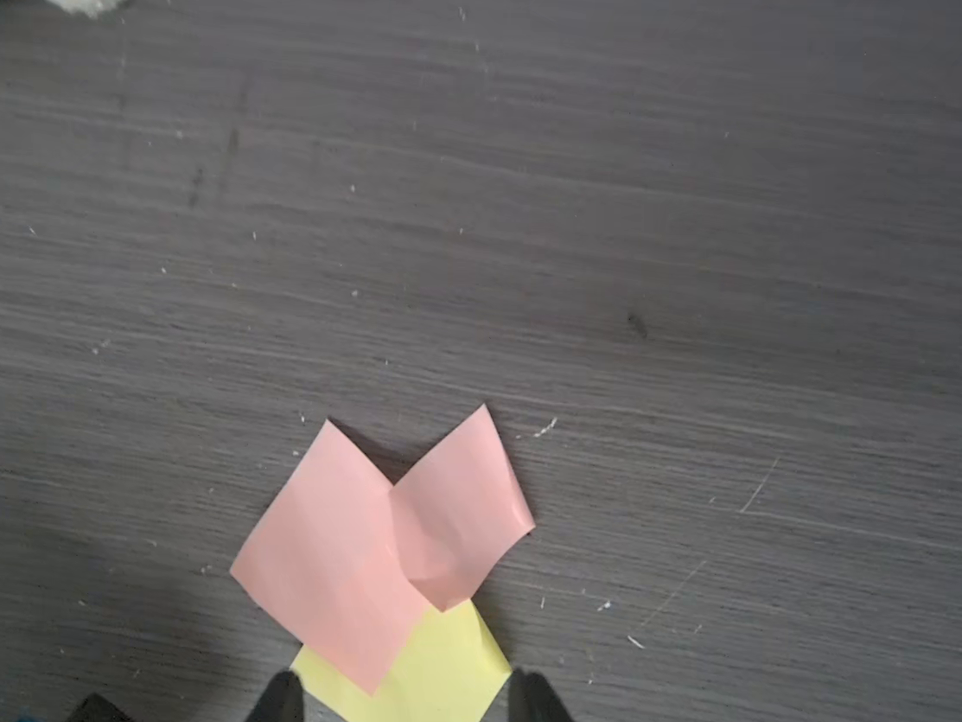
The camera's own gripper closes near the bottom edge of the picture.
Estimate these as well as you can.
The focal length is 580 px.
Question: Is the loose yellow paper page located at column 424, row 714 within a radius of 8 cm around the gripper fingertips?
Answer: no

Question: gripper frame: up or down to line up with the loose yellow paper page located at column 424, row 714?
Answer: down

